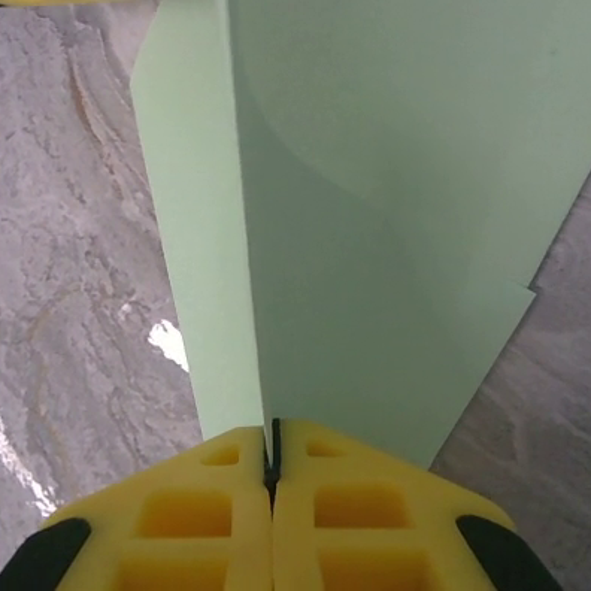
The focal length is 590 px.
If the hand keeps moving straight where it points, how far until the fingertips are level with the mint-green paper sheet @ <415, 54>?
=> 0.036 metres
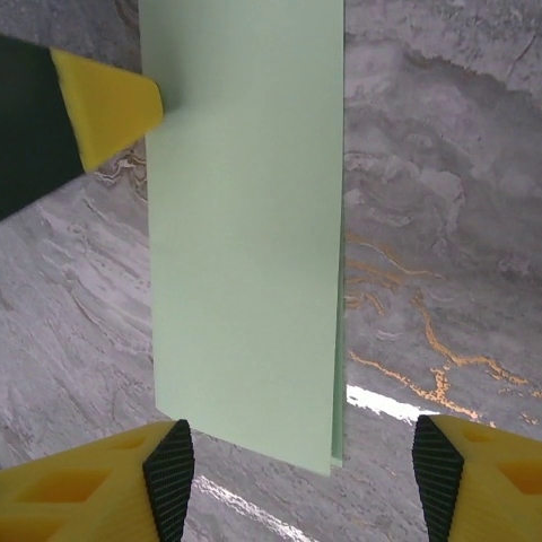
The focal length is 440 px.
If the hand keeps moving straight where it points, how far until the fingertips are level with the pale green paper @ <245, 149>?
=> 0.096 metres
